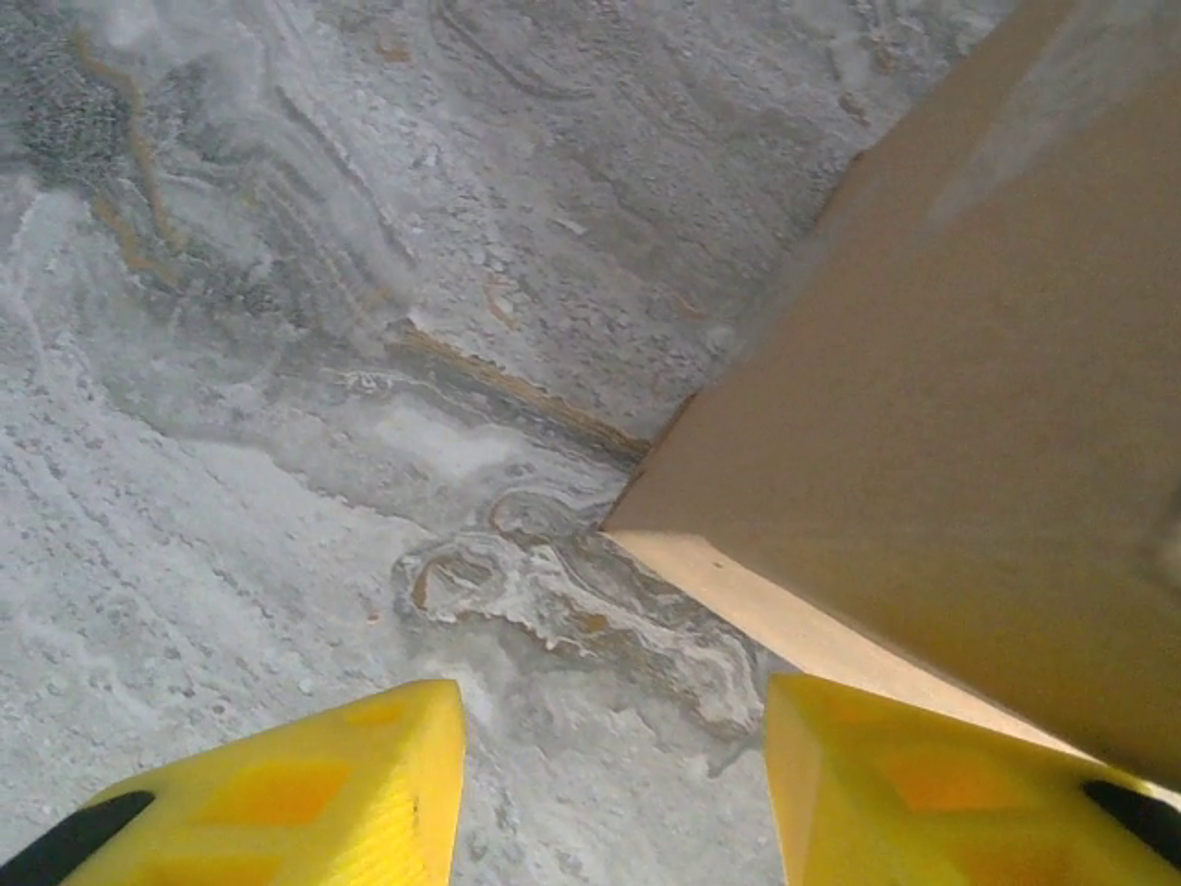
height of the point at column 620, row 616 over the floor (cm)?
0.0
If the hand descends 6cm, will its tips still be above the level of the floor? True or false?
True
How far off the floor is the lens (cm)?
19.2
